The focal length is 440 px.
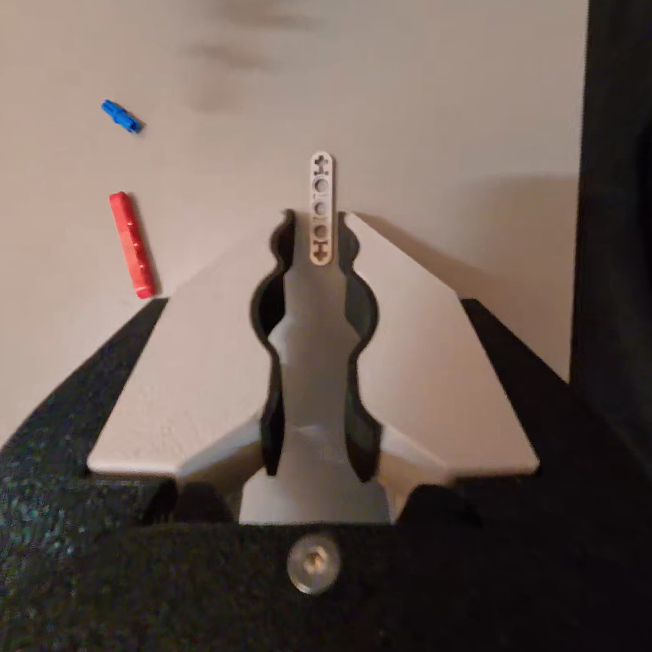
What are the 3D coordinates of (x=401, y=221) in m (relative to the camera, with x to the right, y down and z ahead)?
(0.026, -0.039, 0.149)

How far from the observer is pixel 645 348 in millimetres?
186

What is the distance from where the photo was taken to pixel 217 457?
0.069 meters

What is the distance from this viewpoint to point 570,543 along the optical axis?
0.061 m

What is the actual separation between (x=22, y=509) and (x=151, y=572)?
0.076ft

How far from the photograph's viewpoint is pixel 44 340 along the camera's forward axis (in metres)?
0.162

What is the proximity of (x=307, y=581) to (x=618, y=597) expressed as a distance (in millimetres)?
36

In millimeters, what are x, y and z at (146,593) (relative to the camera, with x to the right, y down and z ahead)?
(-19, 28, 52)

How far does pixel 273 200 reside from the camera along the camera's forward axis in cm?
15.1

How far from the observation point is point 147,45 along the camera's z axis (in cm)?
14.8

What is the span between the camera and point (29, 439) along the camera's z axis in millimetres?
70

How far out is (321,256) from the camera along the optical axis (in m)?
0.152

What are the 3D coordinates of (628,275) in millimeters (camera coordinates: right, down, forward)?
(127, -25, 185)

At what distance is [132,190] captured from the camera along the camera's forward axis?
15.4 cm
